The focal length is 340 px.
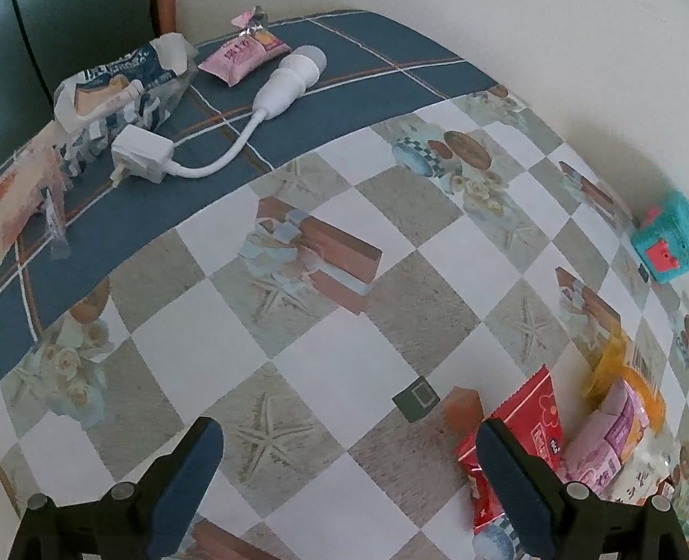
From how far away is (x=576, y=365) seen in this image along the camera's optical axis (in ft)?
0.693

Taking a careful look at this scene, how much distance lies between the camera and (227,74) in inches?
10.80

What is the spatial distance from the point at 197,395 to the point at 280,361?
0.052 metres

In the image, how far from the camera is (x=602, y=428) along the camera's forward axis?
0.152m

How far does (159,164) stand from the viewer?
20.5 cm

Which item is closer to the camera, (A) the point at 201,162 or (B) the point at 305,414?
(B) the point at 305,414

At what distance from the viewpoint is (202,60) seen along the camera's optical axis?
0.309m

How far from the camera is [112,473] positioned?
0.442ft

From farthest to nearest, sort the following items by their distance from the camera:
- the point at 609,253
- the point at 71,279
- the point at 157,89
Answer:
the point at 609,253 > the point at 157,89 > the point at 71,279

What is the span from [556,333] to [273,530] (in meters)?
0.237

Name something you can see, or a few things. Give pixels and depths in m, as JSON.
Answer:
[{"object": "torn blue-white bag", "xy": [124, 89], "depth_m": 0.230}, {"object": "red packet", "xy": [523, 423], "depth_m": 0.138}, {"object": "pink snack", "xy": [244, 53], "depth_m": 0.274}]

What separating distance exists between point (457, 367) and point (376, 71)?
0.329 metres

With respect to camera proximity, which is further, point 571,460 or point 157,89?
point 157,89

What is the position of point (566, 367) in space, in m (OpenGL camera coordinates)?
(0.169, -0.060, -0.209)

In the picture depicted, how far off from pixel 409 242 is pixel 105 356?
0.700 feet

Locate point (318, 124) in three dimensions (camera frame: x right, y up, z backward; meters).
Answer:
(-0.022, 0.137, -0.273)

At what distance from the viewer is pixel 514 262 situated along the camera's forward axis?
241 millimetres

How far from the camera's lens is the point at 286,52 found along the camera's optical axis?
328mm
